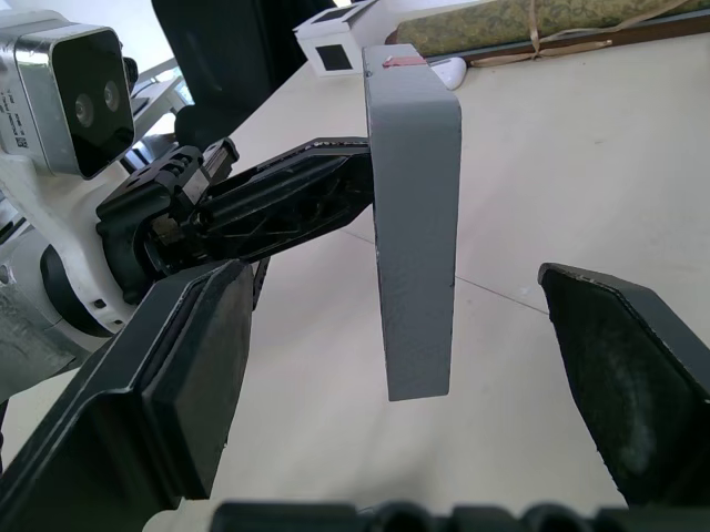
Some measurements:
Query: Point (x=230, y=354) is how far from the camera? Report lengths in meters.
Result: About 0.079 m.
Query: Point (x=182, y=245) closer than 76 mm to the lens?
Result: No.
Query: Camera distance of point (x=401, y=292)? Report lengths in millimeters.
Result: About 96 mm.
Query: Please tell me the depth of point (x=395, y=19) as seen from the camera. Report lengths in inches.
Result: About 25.0 in.
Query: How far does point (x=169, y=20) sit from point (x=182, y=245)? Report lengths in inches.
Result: About 43.7 in.
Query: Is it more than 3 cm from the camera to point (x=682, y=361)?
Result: Yes.
